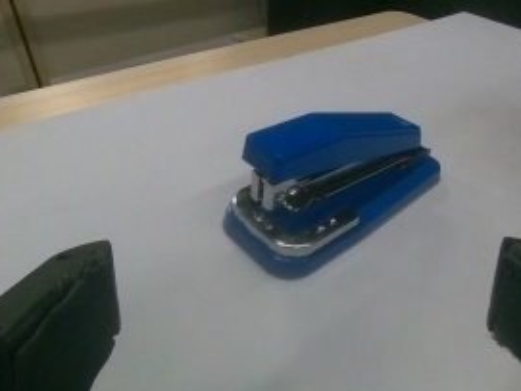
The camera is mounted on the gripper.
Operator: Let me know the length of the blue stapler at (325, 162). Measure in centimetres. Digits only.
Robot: 11.4
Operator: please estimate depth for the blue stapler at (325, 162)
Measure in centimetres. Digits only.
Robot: 18.8
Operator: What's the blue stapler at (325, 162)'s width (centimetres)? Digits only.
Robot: 7.0
